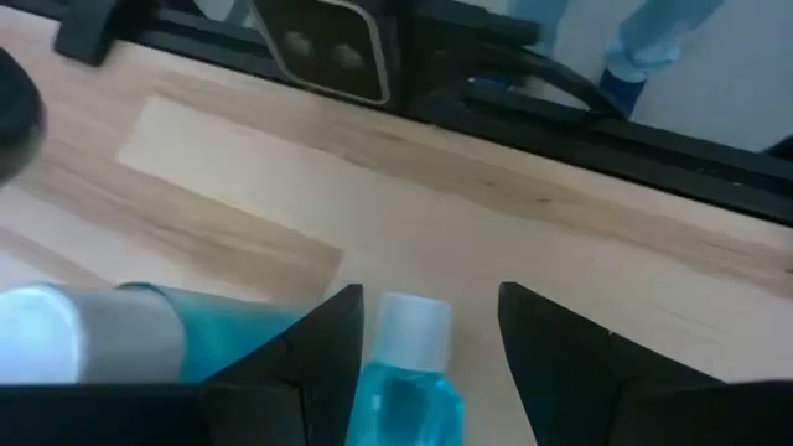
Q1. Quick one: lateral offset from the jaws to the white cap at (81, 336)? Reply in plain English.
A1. Maybe 2.1 in to the left.

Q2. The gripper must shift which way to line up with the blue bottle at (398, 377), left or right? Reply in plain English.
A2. The blue bottle at (398, 377)? left.

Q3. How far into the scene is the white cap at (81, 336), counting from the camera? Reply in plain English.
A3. That's 2.1 in.

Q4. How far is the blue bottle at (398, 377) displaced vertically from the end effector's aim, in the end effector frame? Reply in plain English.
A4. I'd say 0.7 in down.

